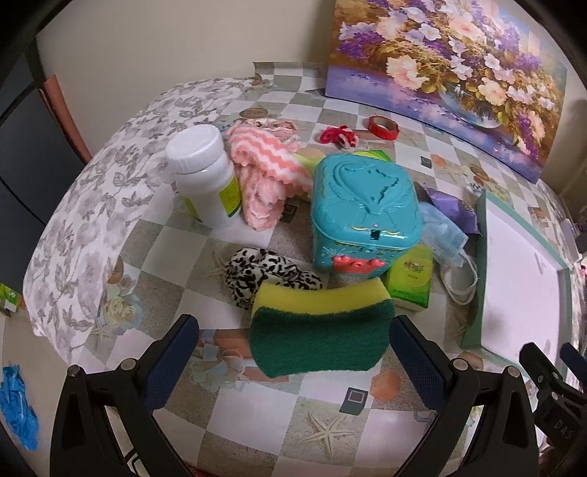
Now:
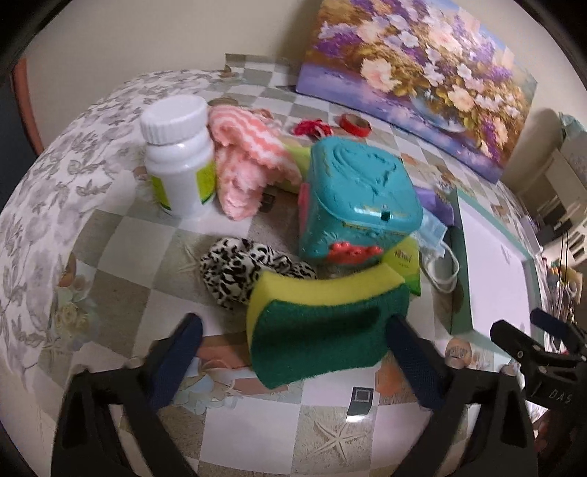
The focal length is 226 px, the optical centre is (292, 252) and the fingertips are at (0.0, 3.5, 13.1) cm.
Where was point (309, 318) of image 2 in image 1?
[295, 324]
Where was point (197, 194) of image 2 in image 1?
[223, 209]
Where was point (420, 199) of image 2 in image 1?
[441, 207]
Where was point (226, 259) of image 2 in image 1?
[243, 267]
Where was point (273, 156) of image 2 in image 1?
[289, 172]
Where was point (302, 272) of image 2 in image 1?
[308, 281]
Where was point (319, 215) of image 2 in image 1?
[316, 232]
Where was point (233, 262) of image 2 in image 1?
[245, 271]
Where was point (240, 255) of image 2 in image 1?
[252, 265]
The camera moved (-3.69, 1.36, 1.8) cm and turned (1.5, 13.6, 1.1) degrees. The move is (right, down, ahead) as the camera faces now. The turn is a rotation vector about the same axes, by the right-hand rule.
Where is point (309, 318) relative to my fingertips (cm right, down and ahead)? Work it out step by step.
In image 1: (295, 324)
Lens distortion: small
Corrected for the turn = (295, 324) rotated by (-1.5, -13.6, -1.1) degrees = (242, 333)
Shift in x = 242 - 309 = -67 px
Pixels from centre = 242 - 292 = -50 px
Depth = (focal length * move right - pixels from centre * move ahead) / shift = (226 * (-3.69) - (-50) * 1.8) / (-67) = (-833.94 - (-90)) / (-67) = -743.94 / (-67) = 11.1 cm
Right of the camera ~ 0.8 cm
Down from the camera ~ 3.4 cm
From the fingertips = (right, down, depth) - fingertips = (0.8, 3.4, 11.1) - (0.0, 3.5, 13.1) = (0.8, -0.1, -2.0) cm
Would the fingertips close on that exact spot? yes
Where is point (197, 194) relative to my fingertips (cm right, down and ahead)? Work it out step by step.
In image 1: (223, 209)
Lens distortion: too large to triangulate
Depth by eye ~ 17.0 cm
Right of the camera ~ -7.8 cm
Down from the camera ~ -4.8 cm
From the fingertips = (right, down, depth) - fingertips = (-7.8, -4.8, 17.0) - (0.0, 3.5, 13.1) = (-7.8, -8.3, 3.9) cm
Would the fingertips close on that exact spot? no
